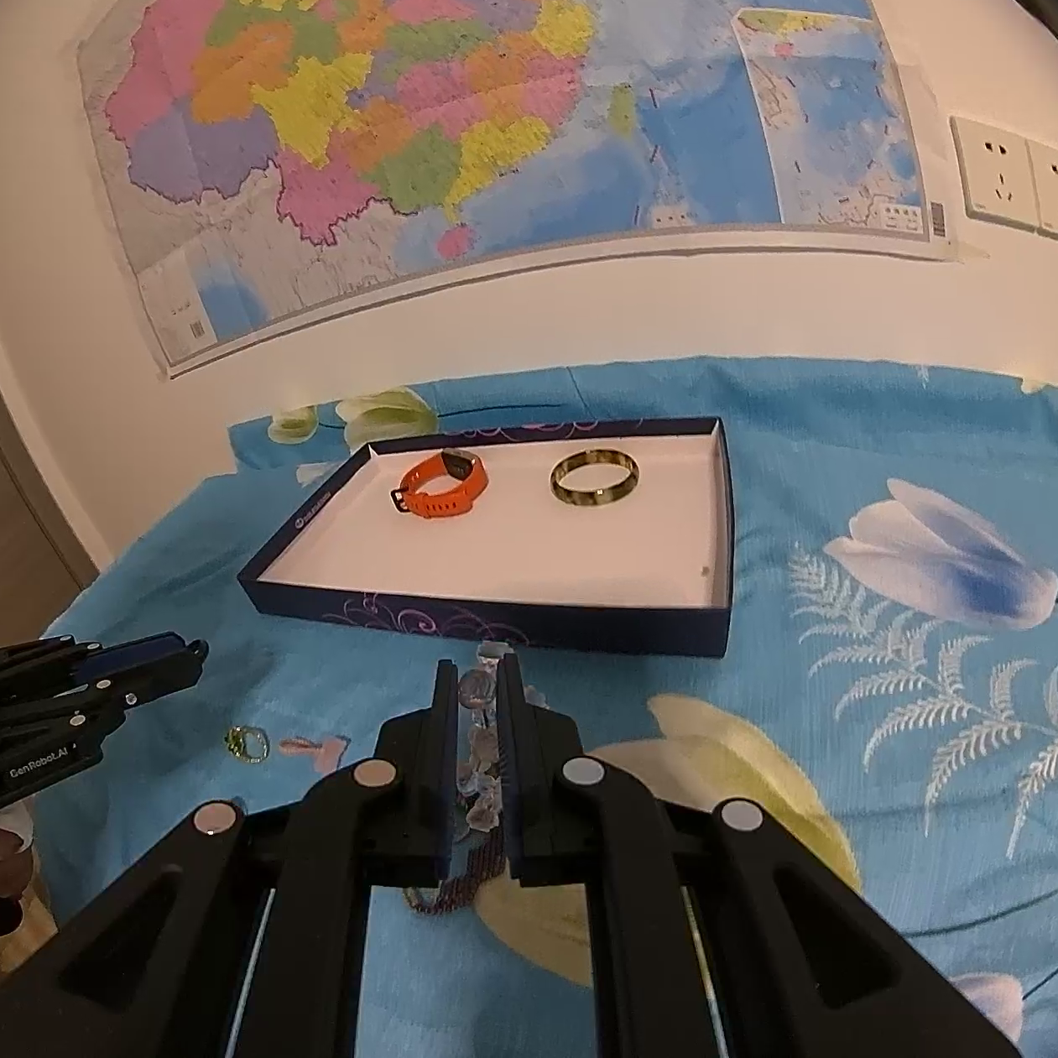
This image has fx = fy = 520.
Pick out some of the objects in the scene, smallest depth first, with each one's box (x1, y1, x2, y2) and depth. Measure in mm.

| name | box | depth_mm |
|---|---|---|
| shallow white box | [239, 419, 734, 656] | 266 |
| patterned bangle bracelet | [550, 449, 639, 507] | 323 |
| orange wristband watch | [391, 449, 488, 519] | 384 |

